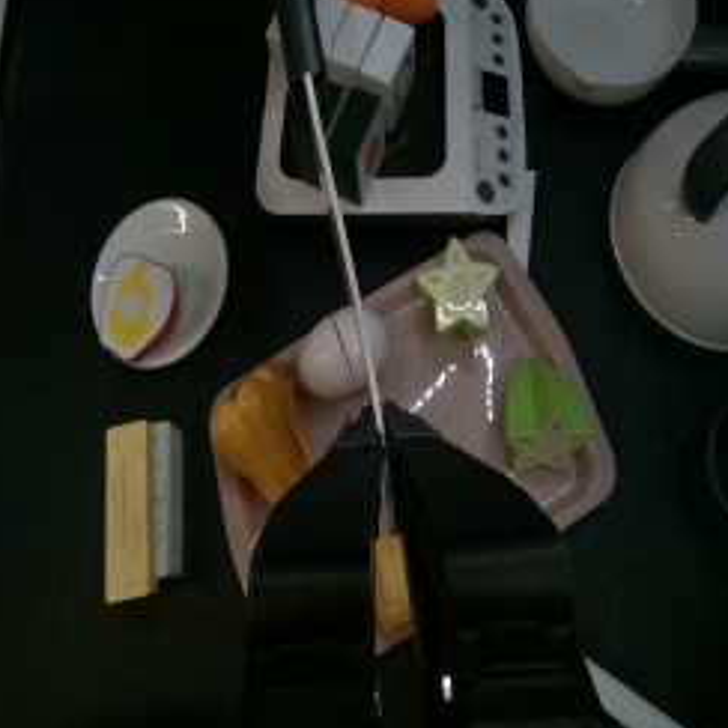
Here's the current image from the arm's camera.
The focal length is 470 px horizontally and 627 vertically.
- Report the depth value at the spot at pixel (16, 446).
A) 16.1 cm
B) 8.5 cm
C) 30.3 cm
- C
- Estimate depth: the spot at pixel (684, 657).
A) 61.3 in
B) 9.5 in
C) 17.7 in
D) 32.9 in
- B
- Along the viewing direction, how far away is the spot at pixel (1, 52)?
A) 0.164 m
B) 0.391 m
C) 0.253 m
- B
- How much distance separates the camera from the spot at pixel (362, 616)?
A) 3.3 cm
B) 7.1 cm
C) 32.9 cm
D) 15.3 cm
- B
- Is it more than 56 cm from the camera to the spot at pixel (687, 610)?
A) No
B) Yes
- A
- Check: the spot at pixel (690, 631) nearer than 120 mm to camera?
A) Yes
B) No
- B
